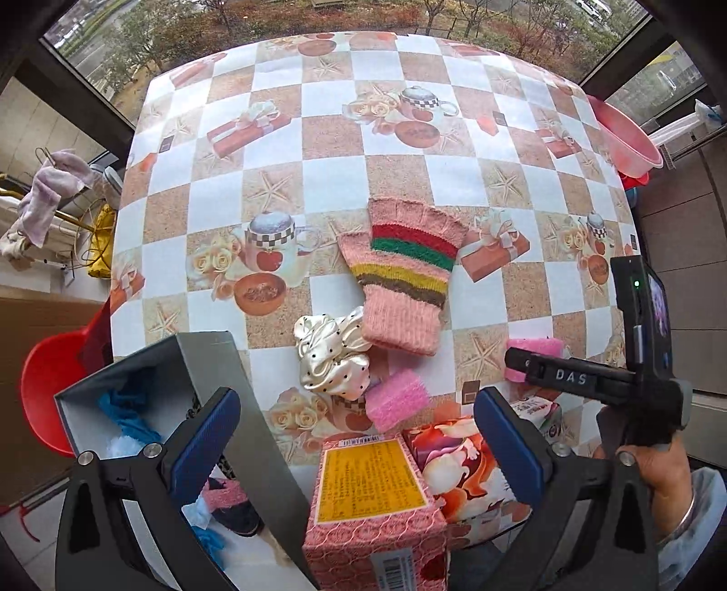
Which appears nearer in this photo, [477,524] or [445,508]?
[445,508]

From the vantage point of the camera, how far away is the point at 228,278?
0.254 metres

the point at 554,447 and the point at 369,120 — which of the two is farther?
the point at 369,120

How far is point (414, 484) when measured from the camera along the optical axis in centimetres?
15.6

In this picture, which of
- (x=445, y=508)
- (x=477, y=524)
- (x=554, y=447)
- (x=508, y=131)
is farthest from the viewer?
(x=508, y=131)

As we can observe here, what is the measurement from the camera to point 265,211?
0.845 ft

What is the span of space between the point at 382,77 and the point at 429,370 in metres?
0.358

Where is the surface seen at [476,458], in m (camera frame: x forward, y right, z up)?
(0.192, 0.099, -0.123)

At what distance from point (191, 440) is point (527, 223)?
0.350 meters

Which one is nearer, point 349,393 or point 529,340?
point 349,393

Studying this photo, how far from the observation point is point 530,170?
10.67 inches

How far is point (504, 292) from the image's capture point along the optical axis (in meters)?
0.265

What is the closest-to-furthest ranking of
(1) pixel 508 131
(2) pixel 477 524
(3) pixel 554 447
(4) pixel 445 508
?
(3) pixel 554 447
(4) pixel 445 508
(2) pixel 477 524
(1) pixel 508 131

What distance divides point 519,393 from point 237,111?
468 mm

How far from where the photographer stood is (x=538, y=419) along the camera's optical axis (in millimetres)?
201

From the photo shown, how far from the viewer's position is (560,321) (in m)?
0.265

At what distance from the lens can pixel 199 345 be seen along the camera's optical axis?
18.1 cm

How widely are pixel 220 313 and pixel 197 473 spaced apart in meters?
0.207

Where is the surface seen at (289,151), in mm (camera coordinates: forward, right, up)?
(260, -72, 171)

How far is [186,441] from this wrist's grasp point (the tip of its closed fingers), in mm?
81

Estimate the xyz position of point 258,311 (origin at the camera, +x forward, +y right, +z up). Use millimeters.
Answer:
(255, -93, -1)

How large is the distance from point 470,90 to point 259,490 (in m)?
0.503

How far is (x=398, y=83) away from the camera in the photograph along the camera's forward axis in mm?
266

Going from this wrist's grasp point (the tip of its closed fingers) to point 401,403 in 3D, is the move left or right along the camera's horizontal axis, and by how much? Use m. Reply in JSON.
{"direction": "right", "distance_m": 0.032}

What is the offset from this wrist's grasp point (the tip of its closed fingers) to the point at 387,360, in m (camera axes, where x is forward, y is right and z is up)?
(0.127, 0.030, -0.012)

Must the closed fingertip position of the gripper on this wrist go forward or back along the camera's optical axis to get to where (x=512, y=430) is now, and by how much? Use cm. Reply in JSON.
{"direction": "back", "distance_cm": 5.4}

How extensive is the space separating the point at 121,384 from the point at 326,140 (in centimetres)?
33.8
